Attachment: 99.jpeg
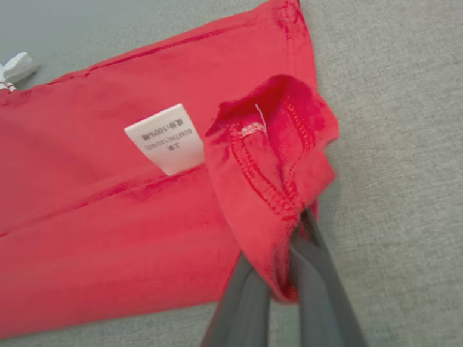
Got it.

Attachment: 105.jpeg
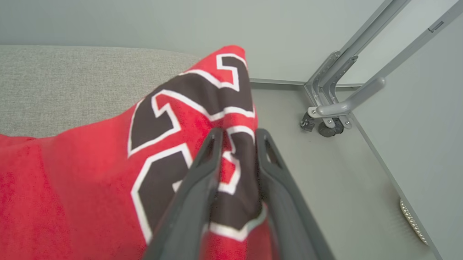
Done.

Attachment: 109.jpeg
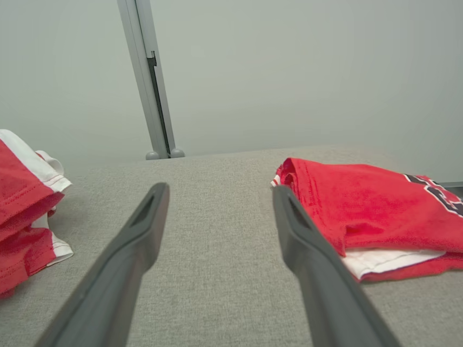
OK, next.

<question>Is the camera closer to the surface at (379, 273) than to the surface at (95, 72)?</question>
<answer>Yes</answer>
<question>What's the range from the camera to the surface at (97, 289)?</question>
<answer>0.061 m</answer>
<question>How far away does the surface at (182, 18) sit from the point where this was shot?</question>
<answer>0.582 m</answer>
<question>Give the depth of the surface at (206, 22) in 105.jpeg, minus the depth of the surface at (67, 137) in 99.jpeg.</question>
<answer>0.315 m</answer>
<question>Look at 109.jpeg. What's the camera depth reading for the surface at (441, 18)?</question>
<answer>0.607 m</answer>
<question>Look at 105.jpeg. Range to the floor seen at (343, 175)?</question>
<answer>0.742 m</answer>
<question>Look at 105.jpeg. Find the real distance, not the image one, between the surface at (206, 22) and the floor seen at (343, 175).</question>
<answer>0.638 m</answer>
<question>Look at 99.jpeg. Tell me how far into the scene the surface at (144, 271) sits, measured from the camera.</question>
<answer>0.153 m</answer>
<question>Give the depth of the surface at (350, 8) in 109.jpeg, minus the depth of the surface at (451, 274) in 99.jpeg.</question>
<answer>0.486 m</answer>
